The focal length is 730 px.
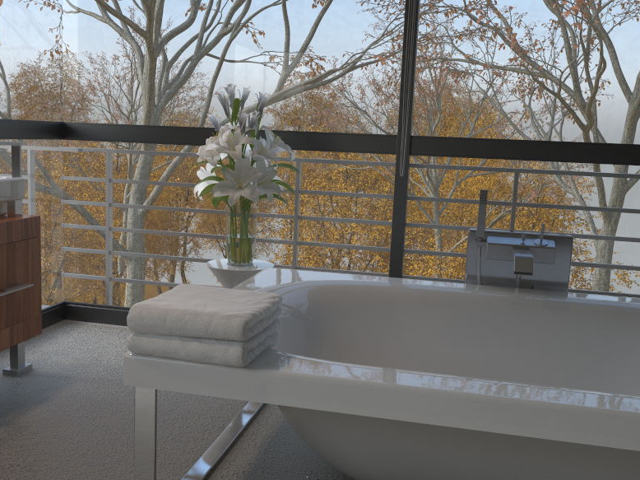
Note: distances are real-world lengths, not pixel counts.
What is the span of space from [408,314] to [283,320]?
0.52m

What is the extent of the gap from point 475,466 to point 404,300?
929mm

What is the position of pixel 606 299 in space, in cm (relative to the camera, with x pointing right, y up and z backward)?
(107, -22, -276)

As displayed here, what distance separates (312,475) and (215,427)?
0.49 meters

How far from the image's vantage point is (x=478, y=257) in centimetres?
293

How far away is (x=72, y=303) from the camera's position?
3.98m

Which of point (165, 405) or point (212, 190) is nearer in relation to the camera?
point (165, 405)

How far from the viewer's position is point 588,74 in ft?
49.7

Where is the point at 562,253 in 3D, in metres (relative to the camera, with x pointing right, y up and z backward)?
(0.95, -0.06, -2.90)

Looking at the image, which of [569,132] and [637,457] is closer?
[637,457]

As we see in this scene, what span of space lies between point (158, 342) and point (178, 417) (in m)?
1.04

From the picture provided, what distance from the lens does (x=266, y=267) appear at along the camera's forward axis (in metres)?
3.07

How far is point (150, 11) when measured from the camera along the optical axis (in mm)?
14510

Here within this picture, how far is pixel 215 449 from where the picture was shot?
95.0 inches

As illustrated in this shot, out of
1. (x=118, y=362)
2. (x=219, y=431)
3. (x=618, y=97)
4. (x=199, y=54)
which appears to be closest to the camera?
(x=219, y=431)

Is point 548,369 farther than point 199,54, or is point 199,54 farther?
point 199,54

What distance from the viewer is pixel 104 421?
2634mm

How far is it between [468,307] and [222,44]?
145 inches

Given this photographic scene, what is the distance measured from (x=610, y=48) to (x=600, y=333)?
14.4m

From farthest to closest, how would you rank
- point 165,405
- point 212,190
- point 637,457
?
point 212,190, point 165,405, point 637,457

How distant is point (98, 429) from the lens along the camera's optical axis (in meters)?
2.57

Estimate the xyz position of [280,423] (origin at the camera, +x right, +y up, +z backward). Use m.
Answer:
(-0.15, -0.68, -2.71)

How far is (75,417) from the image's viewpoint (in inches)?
105
